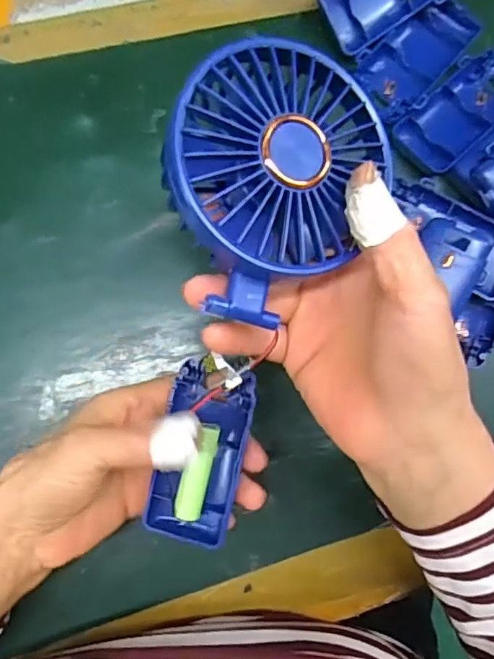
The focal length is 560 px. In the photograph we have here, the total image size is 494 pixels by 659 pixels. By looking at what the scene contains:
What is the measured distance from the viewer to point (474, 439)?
22.0 centimetres

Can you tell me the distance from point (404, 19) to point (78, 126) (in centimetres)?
21.7

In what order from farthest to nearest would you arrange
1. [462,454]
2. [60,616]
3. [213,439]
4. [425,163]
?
1. [425,163]
2. [60,616]
3. [213,439]
4. [462,454]

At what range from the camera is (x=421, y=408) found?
207 mm

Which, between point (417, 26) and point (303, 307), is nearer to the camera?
point (303, 307)

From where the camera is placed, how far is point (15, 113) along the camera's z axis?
343 mm

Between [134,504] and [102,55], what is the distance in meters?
0.270

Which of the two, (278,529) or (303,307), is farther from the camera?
(278,529)

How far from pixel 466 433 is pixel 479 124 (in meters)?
0.234

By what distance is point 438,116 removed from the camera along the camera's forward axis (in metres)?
0.364

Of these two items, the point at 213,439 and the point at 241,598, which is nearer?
the point at 213,439

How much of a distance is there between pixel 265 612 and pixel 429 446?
0.178 metres

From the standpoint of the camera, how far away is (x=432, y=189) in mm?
344

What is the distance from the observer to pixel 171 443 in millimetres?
230

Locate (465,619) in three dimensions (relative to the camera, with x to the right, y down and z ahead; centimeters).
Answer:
(10.3, 13.7, 25.6)

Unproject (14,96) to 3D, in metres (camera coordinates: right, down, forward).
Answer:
(-0.140, -0.141, 0.345)

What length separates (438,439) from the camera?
21.3cm

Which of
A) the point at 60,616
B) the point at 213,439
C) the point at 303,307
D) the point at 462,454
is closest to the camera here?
the point at 462,454

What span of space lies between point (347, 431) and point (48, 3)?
32.0cm

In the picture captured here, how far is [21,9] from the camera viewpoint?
0.350 m

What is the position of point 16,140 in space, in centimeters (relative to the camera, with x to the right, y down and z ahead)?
(-13.9, -11.3, 34.2)

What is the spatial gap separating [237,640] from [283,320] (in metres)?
0.161

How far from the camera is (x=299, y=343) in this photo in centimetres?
24.5
